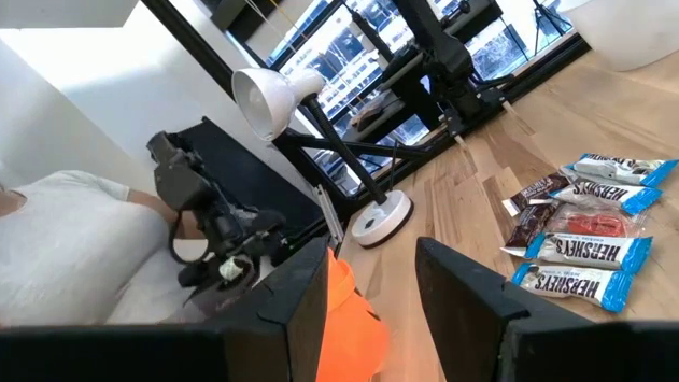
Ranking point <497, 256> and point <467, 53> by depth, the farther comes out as point <467, 53>.
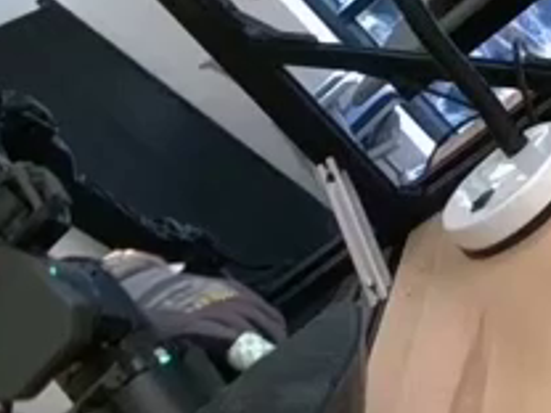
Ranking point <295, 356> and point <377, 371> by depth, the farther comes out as point <377, 371>.
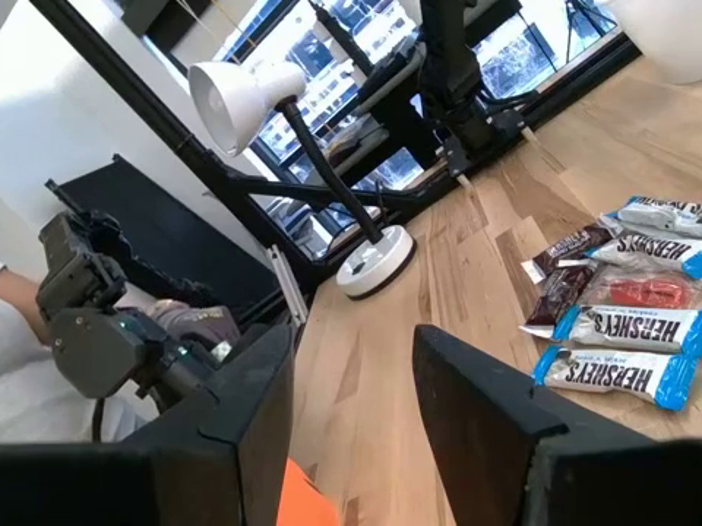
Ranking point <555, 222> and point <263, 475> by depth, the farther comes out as point <555, 222>.
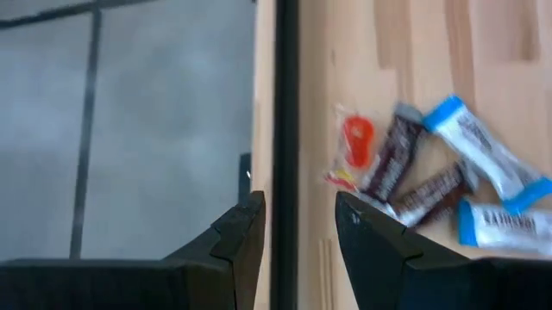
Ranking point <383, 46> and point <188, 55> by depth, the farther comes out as point <188, 55>.
